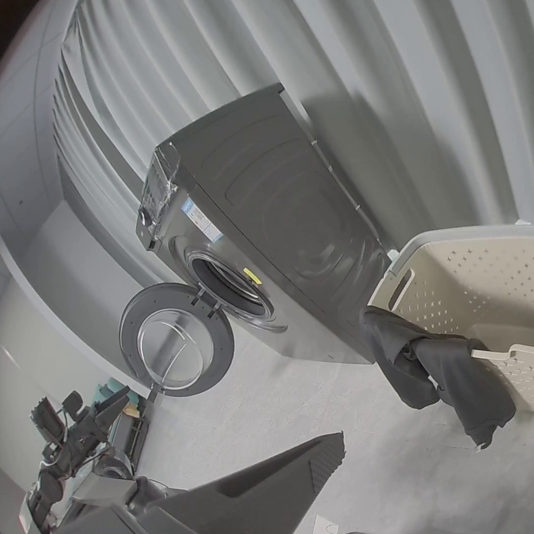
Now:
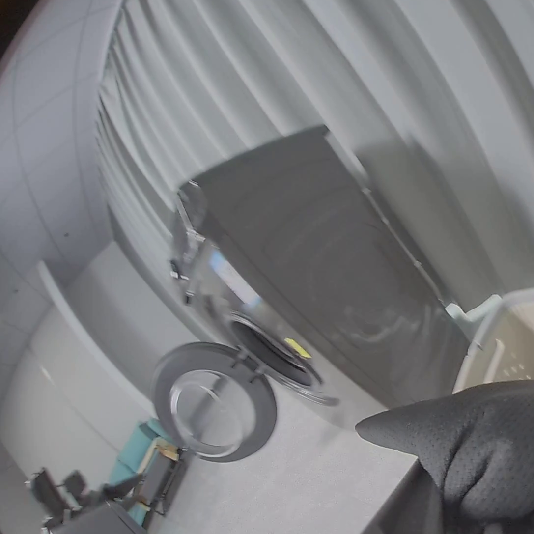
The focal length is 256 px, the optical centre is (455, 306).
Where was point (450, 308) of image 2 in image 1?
[389, 250]
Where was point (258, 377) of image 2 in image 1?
[215, 311]
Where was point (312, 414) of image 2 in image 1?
[264, 346]
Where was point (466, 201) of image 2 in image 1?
[404, 153]
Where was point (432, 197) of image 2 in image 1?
[375, 147]
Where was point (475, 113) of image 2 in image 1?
[418, 74]
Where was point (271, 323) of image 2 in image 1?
[231, 258]
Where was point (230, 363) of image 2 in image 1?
[191, 300]
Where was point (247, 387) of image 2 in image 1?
[206, 322]
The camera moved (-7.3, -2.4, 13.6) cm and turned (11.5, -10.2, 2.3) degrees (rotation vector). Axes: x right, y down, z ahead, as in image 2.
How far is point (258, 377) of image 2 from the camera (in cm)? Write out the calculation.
In image 1: (215, 311)
Lens distortion: too large to triangulate
Estimated depth: about 69.5 cm
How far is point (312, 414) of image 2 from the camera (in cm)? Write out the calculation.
In image 1: (264, 346)
Lens distortion: too large to triangulate
Estimated depth: about 114.2 cm
